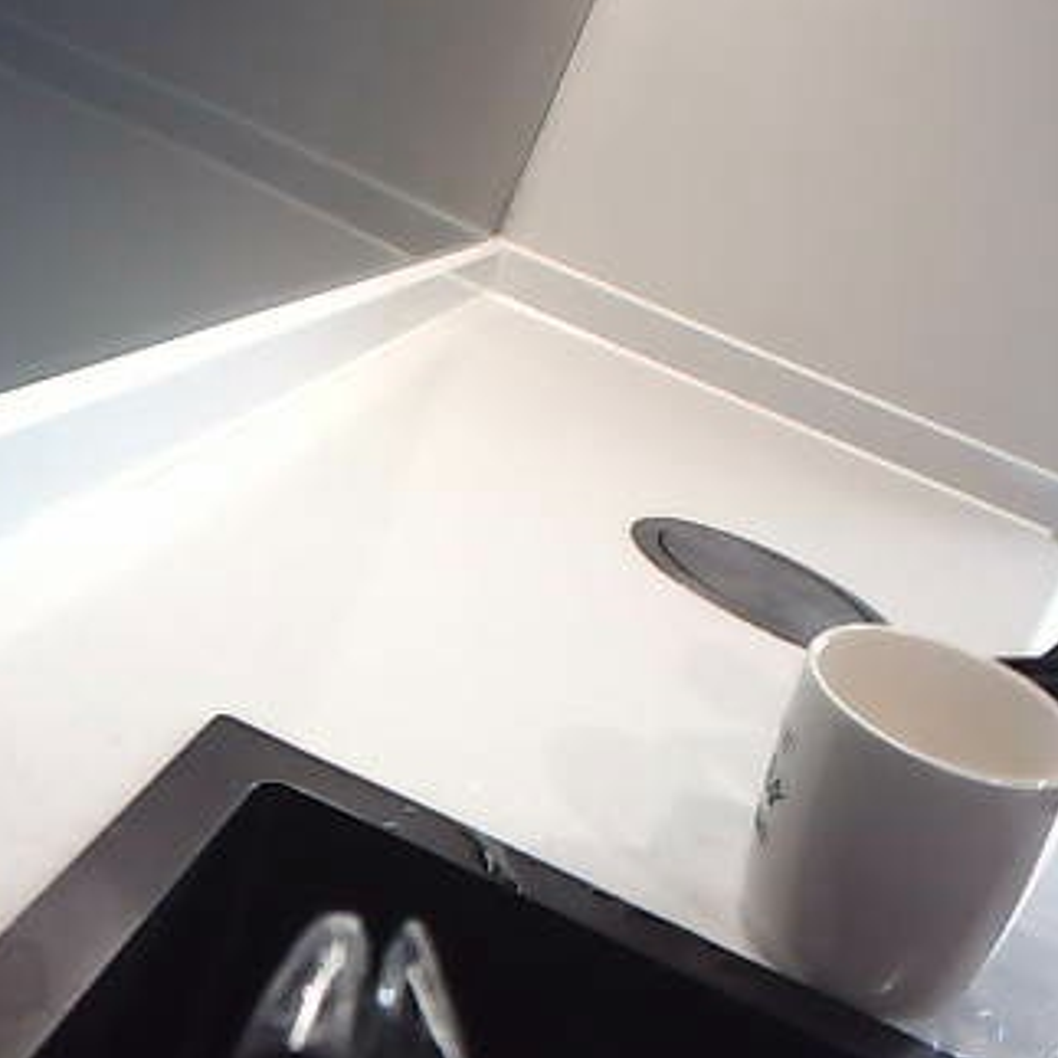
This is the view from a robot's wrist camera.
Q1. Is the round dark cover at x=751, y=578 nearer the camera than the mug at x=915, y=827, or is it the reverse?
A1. mug

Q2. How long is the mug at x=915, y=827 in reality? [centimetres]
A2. 12

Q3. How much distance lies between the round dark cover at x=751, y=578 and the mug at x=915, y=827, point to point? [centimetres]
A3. 40

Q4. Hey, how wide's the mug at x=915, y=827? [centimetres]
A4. 9

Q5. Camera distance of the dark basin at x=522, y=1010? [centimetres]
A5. 44

